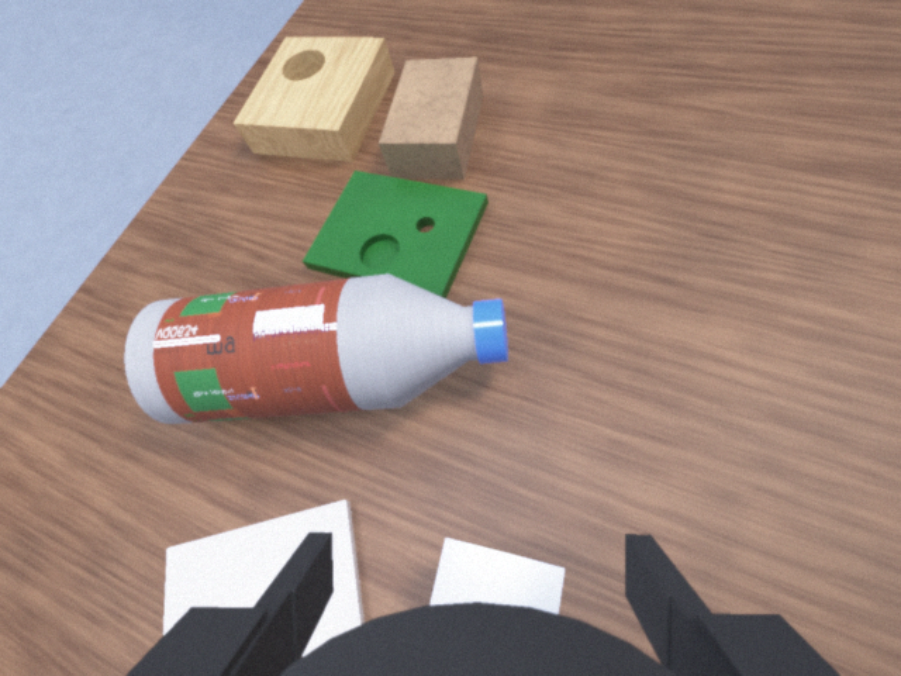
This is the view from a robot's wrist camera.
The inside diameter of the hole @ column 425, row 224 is 12 millimetres.
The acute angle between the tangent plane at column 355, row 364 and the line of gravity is 47°.
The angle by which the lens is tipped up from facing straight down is 29°.
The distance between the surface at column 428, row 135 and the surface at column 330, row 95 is 92 millimetres.
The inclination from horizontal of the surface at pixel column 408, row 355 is 51°.
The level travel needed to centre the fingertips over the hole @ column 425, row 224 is 199 millimetres.
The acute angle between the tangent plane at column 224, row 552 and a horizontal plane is 0°.
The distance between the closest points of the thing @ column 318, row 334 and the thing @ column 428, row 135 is 101 millimetres.
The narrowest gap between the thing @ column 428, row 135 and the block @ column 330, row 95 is 28 millimetres.
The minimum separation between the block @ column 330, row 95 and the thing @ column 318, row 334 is 129 millimetres.
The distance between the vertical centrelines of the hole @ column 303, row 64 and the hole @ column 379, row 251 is 172 millimetres.
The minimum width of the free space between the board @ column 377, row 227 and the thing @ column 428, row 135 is 5 millimetres.
